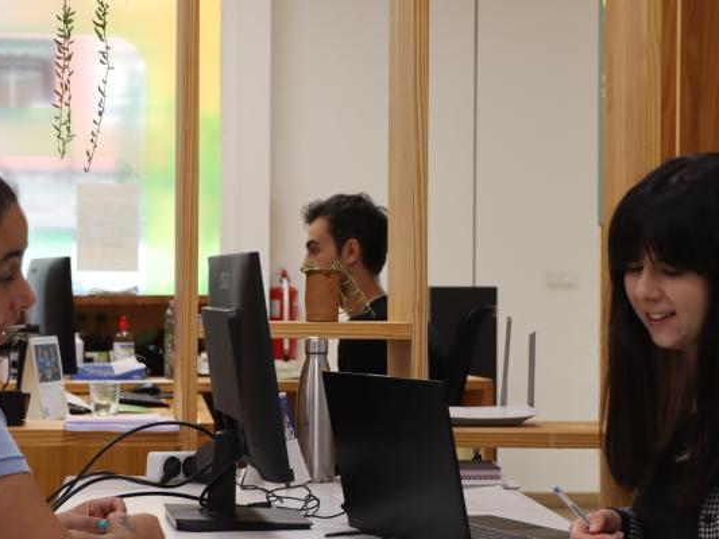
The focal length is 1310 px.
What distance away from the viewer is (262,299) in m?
2.39

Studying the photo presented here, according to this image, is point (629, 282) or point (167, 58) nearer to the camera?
point (629, 282)

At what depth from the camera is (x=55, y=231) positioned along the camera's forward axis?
6371mm

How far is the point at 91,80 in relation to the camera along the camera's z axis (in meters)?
5.77

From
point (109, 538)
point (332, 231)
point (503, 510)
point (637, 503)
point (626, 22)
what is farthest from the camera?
point (332, 231)

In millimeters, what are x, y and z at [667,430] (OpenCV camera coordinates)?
(502, 264, 2166)

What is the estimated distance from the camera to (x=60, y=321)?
445 centimetres

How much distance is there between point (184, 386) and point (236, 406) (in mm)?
801

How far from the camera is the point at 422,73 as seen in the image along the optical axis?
3.32 m

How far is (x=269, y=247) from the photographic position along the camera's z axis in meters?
6.60

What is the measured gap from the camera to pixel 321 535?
2.44 metres

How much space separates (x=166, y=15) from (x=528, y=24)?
6.31 ft

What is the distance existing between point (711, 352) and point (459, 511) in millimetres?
458

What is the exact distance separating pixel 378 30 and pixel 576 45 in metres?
1.05

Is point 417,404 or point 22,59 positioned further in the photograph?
point 22,59

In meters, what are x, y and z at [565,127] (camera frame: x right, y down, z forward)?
(1.08, -0.75, 6.91)

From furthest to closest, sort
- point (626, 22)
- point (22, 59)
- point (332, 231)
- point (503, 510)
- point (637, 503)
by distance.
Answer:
1. point (22, 59)
2. point (332, 231)
3. point (626, 22)
4. point (503, 510)
5. point (637, 503)

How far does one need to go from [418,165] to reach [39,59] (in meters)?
3.55

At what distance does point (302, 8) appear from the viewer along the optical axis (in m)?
6.72

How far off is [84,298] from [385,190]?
168 cm

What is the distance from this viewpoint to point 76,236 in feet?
21.0

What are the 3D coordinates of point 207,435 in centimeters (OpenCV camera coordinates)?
(-37, 41, 317)

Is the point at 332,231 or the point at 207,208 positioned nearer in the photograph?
the point at 332,231
